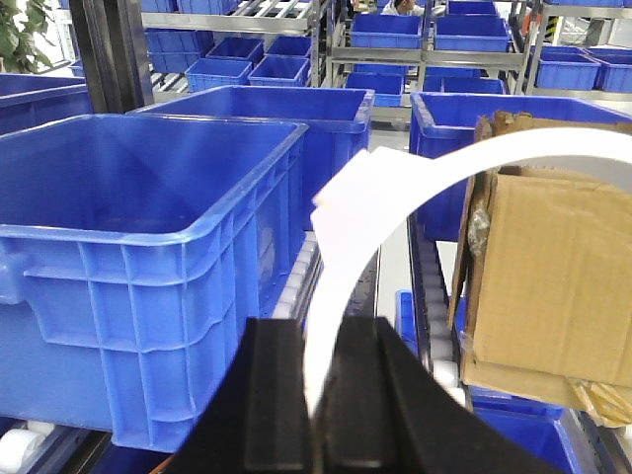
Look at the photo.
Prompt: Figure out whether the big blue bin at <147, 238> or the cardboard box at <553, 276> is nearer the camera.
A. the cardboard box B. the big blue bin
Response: B

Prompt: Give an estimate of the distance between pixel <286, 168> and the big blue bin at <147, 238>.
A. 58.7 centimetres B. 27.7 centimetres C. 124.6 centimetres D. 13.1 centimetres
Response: B

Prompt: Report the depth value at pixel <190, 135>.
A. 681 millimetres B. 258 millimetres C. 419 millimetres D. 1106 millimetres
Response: A

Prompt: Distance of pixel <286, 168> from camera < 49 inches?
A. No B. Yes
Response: B

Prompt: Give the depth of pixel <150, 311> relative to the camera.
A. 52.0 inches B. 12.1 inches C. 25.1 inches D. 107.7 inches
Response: B

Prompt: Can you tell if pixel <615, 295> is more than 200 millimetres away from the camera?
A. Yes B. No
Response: A

